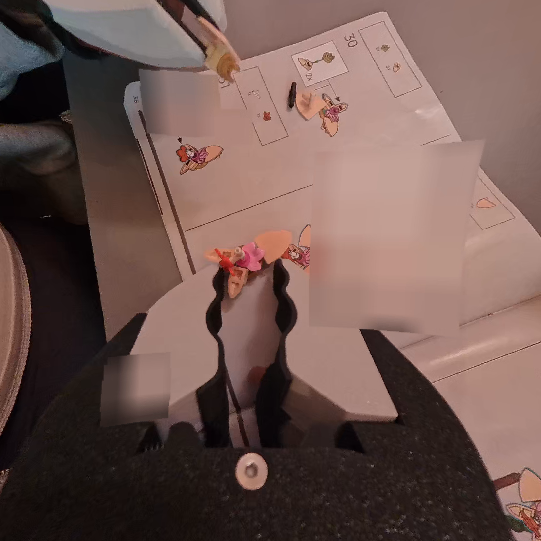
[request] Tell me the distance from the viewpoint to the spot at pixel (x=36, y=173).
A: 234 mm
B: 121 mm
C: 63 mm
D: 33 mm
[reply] A
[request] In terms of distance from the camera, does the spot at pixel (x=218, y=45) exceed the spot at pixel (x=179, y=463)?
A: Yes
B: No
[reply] A
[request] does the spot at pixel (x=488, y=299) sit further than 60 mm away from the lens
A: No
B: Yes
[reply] B
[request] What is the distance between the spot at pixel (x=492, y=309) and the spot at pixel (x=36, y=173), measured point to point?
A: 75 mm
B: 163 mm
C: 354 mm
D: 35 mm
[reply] C
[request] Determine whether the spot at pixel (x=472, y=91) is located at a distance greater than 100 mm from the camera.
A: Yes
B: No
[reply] A
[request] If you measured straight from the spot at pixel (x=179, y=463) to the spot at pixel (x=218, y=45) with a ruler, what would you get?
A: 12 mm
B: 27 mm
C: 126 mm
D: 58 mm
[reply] C
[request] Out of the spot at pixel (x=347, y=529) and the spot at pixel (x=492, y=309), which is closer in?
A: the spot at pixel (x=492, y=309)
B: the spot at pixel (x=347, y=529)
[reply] B
